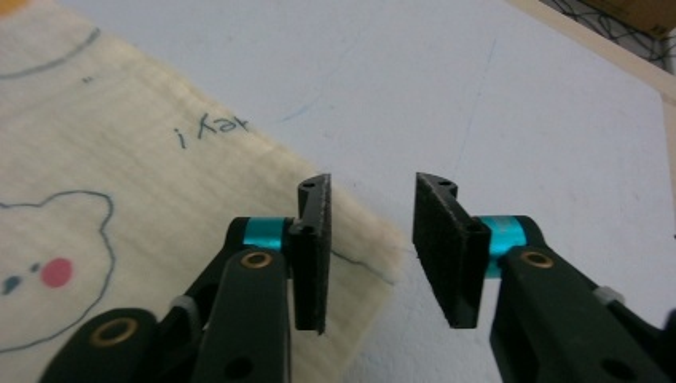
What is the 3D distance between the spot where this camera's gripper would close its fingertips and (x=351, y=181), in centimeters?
3.2

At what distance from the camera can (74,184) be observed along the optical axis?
111 millimetres

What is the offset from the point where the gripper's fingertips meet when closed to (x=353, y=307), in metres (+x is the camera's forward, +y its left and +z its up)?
(0.007, 0.003, -0.031)

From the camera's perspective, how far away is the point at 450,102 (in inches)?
7.07

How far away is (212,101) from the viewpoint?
0.457 ft

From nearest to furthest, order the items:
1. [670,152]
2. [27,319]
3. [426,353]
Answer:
[27,319] < [426,353] < [670,152]

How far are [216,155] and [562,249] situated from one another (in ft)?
0.51

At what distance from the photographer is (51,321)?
0.09 metres

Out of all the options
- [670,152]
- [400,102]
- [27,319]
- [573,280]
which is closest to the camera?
[573,280]

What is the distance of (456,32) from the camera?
20.9cm

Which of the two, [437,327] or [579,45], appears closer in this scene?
[437,327]

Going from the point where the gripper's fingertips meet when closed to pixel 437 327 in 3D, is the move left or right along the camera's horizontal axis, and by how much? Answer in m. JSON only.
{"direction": "right", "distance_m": 0.027}

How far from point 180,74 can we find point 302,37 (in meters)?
0.06

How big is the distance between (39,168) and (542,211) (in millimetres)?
203

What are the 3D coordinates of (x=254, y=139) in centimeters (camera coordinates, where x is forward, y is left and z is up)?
(13.7, 3.3, 2.1)

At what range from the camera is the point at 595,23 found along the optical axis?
1677 mm

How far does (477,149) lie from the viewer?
0.17 m

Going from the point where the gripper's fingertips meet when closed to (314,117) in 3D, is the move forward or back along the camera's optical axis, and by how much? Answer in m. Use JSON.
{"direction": "forward", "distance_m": 0.038}

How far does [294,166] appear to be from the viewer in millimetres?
137

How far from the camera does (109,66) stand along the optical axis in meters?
0.13

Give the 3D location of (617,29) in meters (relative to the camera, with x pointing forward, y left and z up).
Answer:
(1.708, -1.396, 0.808)

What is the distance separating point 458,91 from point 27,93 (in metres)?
0.19

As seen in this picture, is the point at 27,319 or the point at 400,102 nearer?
the point at 27,319

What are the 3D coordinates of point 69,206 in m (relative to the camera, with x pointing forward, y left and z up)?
(0.108, 0.084, -0.005)

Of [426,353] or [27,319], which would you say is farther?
[426,353]

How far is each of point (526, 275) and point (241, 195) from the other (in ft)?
0.31
